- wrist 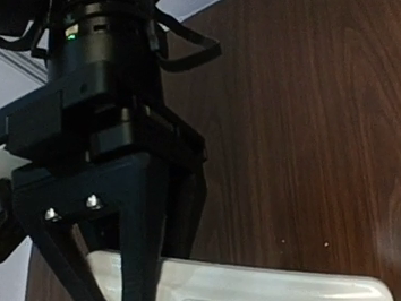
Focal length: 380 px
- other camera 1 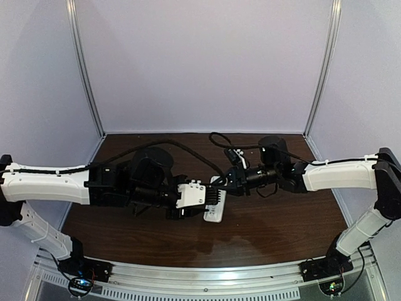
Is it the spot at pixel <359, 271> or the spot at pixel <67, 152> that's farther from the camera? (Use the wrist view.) the spot at pixel <359, 271>
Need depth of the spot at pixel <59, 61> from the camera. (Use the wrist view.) ~0.162 meters
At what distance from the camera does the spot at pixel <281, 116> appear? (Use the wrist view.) ~0.401 meters
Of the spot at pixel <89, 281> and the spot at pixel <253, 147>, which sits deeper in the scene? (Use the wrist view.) the spot at pixel <253, 147>
